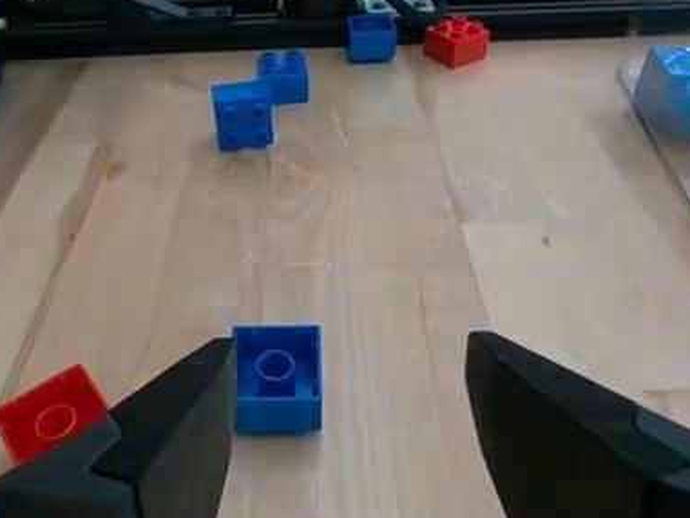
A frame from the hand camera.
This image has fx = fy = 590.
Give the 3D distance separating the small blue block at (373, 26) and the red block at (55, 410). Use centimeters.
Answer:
approx. 34.1 centimeters
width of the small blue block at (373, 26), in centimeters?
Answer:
approx. 3.3 centimeters
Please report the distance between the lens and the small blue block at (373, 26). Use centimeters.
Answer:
approx. 41.9 centimeters
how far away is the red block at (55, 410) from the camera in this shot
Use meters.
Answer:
approx. 0.191 meters
